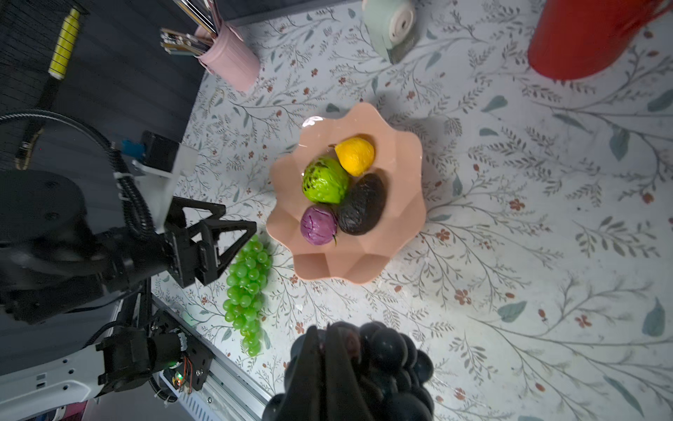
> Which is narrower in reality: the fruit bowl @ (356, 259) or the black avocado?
the black avocado
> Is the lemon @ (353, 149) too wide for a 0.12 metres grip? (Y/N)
N
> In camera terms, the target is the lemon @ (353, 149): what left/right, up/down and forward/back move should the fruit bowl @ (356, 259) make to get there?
0.004 metres to the left / 0.147 metres up / 0.000 metres back
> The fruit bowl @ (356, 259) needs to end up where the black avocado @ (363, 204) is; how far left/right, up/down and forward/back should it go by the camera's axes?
0.007 metres to the right / 0.074 metres up / 0.017 metres back
